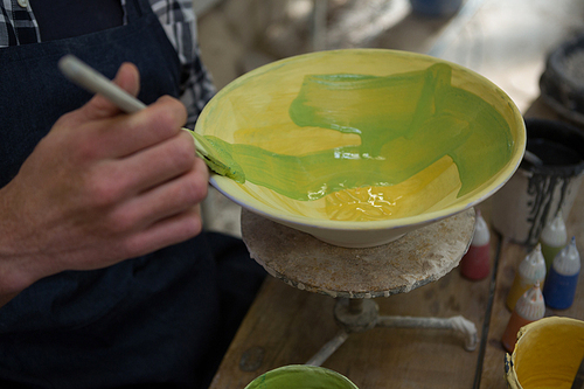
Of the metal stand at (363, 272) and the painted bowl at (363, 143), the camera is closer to the metal stand.
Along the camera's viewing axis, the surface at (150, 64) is 26 inches out.
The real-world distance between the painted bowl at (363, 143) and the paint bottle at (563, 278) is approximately 8 inches.
